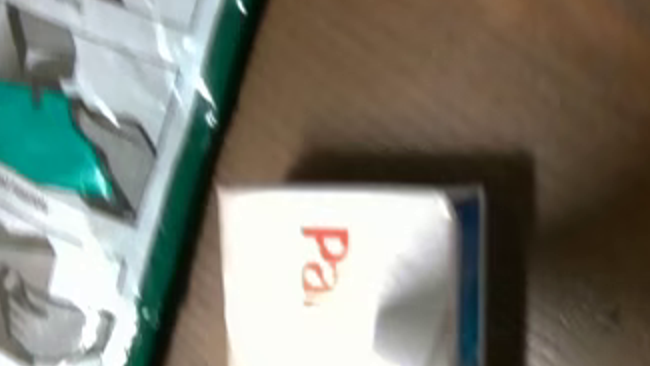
Give me the range from the camera to point (59,75).
[A] 48.6 cm
[B] 23.5 cm
[C] 16.4 cm
[D] 33.8 cm
[C]
What is the depth value of point (421,285)?
[A] 5.4 cm
[B] 1.2 cm
[C] 11.3 cm
[D] 2.6 cm
[C]
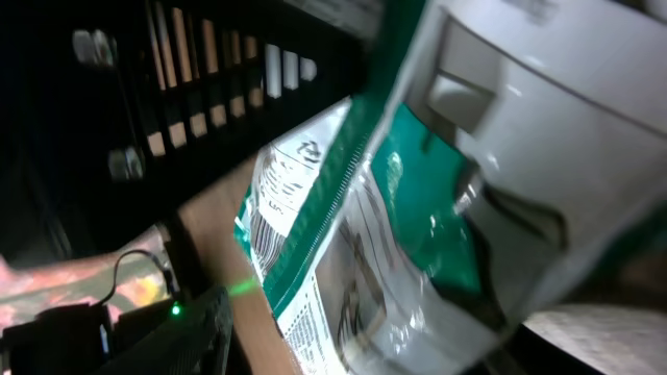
Give me the range from the camera to point (476,56).
[A] 7.5 cm
[B] 3.7 cm
[C] 15.1 cm
[A]
What is the depth value of point (587,95)?
[A] 0.9 cm
[B] 1.6 cm
[C] 6.0 cm
[D] 3.2 cm
[C]
